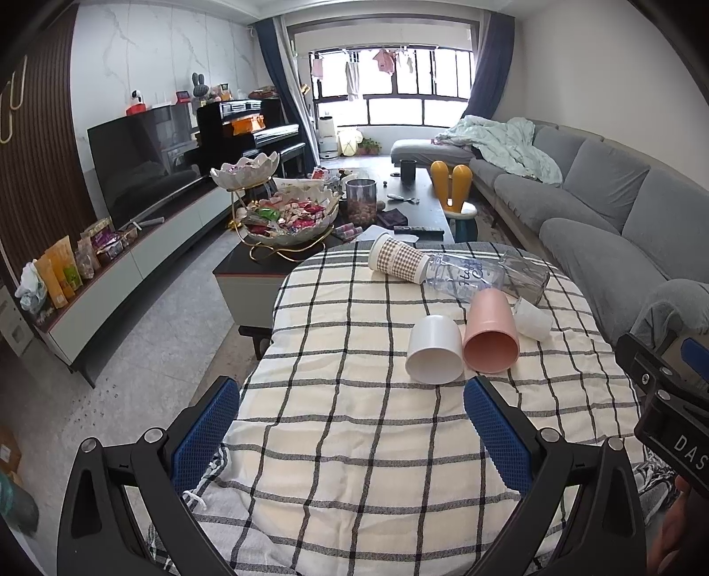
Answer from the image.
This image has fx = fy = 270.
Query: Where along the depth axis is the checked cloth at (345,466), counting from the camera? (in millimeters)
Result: 237
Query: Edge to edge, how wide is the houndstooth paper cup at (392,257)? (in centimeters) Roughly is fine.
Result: 6
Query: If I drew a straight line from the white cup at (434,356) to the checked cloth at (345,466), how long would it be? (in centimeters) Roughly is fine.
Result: 15
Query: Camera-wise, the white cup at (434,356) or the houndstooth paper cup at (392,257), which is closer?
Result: white cup
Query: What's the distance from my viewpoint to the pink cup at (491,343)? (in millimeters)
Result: 312
